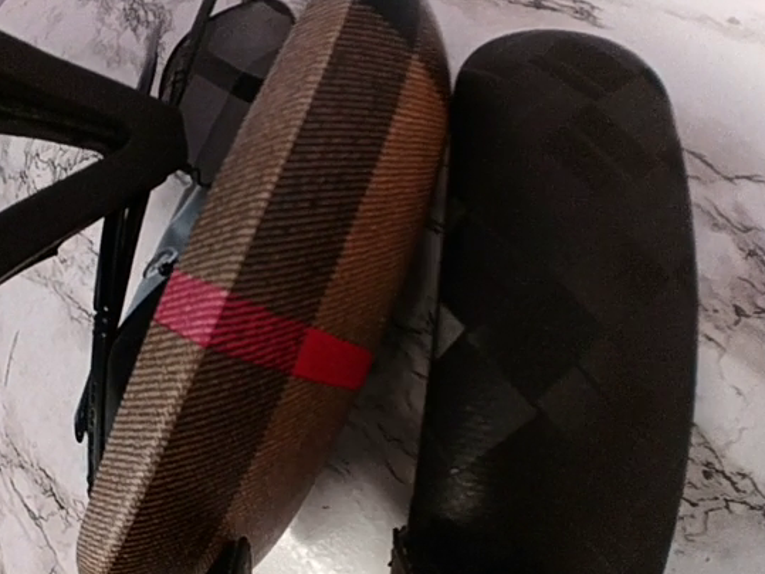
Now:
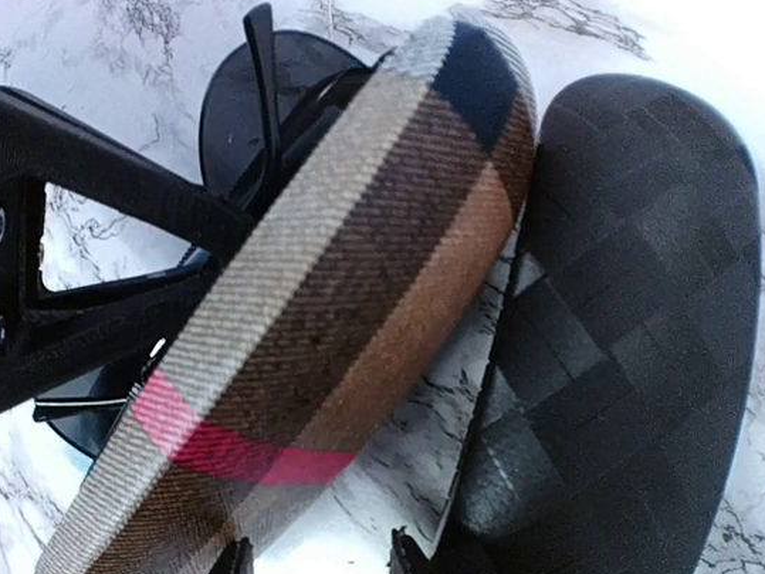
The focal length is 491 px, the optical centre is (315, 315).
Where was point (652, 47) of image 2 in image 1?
[606, 16]
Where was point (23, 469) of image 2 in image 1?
[15, 439]
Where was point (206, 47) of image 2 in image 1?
hidden
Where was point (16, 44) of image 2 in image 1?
hidden
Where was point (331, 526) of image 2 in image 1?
hidden
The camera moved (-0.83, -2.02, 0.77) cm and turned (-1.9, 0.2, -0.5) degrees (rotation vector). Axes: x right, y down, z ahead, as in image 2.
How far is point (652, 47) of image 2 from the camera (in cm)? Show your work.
Same point in image 1: (606, 16)
Lens distortion: too large to triangulate
Depth ≈ 12.0 cm
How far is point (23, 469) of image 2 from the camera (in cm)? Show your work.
Same point in image 1: (15, 439)
Lens distortion: too large to triangulate
Depth ≈ 19.3 cm
